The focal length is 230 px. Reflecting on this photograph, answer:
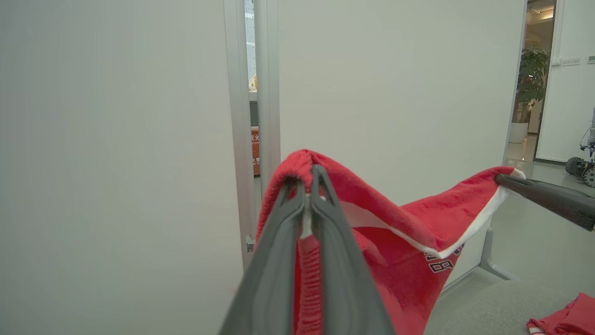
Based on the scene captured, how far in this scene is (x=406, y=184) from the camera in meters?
0.566

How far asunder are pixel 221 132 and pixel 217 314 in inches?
13.40

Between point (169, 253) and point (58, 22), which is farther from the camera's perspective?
point (169, 253)

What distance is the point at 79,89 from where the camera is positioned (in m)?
0.271

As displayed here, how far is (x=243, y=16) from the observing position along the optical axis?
332 mm

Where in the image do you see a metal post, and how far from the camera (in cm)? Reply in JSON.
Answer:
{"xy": [269, 116], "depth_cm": 38.0}

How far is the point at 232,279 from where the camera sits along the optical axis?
41.6 centimetres

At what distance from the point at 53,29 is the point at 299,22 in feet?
1.066

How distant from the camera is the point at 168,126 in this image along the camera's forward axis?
32.4 cm

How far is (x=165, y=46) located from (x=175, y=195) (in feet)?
0.703

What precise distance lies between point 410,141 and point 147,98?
53.4cm

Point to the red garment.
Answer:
[400,241]

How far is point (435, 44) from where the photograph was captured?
0.514 metres

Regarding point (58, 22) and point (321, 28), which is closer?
point (58, 22)

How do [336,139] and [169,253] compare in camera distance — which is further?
[336,139]

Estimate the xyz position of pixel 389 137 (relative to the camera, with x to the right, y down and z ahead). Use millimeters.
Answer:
(207, -49, 512)

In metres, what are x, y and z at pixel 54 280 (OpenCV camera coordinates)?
(-0.345, 0.172, 0.297)

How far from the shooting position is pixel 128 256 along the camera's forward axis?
334 mm

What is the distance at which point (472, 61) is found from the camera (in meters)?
0.588
